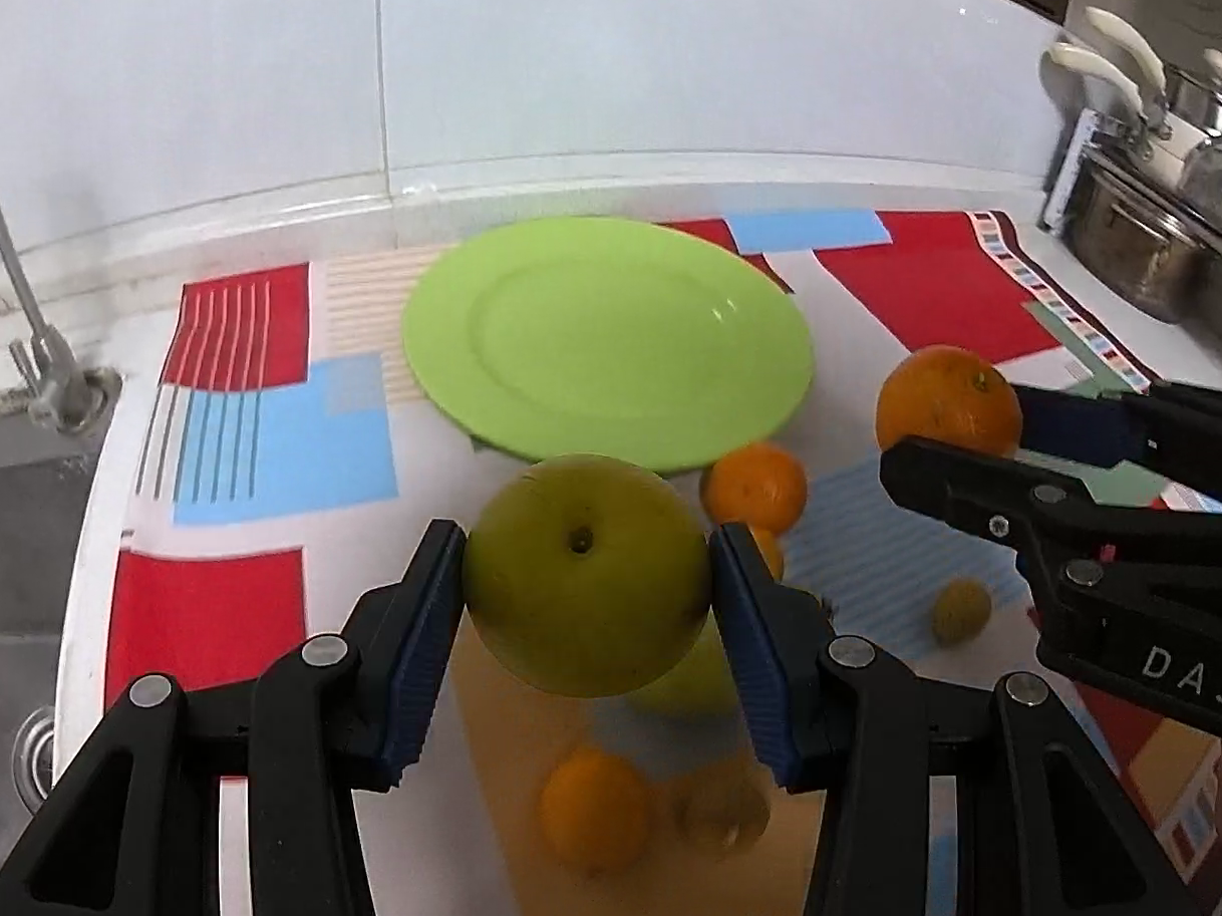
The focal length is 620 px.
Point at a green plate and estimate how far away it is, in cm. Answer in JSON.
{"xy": [607, 336], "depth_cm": 33.7}
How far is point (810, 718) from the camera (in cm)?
6.8
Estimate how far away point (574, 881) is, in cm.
14.1
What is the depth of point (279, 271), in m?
0.35
